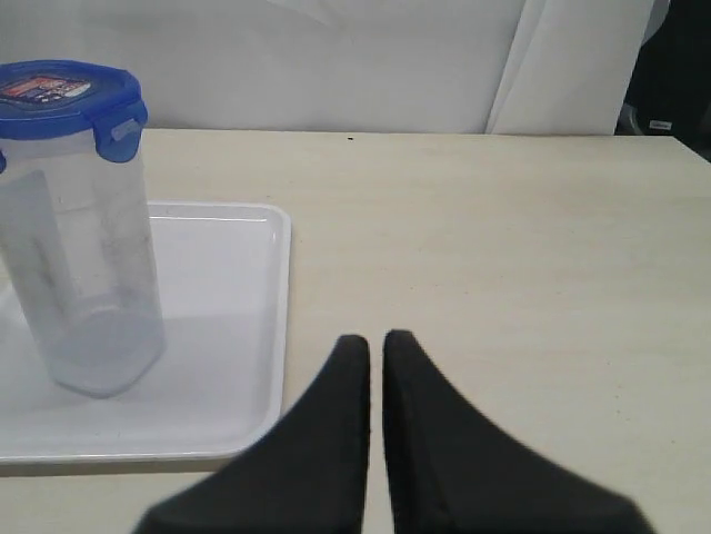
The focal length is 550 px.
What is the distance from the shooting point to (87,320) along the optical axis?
29.9 centimetres

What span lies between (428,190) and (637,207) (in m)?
0.220

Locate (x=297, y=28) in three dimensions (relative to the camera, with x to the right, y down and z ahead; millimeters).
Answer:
(-62, -236, 599)

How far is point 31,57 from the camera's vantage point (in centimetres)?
59.9

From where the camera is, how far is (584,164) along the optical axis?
66.5 cm

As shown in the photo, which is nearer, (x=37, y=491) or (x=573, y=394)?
(x=37, y=491)

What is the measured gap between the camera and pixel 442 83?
65.5 cm

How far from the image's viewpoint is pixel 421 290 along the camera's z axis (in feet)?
1.451

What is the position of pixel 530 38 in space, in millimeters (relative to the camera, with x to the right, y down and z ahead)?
(201, -235, 628)

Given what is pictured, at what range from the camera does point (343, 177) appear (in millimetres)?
598

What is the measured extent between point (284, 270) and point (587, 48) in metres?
0.451

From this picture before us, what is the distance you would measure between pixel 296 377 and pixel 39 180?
0.193 m

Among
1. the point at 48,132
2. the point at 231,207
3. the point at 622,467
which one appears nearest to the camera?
the point at 48,132

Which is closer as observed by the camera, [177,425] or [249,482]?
[249,482]

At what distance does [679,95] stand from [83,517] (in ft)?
4.901

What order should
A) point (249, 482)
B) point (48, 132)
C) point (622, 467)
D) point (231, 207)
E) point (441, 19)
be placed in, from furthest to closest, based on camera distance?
point (441, 19) > point (231, 207) > point (622, 467) > point (48, 132) > point (249, 482)

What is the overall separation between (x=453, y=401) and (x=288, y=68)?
1.953 feet

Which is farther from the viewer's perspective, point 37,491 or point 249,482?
point 37,491

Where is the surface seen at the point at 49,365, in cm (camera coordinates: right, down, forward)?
(-17.7, 7.0, 32.2)

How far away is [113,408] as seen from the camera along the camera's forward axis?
32.9 centimetres

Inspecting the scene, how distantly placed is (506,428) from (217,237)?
0.291 m

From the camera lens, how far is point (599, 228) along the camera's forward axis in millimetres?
544

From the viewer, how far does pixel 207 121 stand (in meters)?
0.663
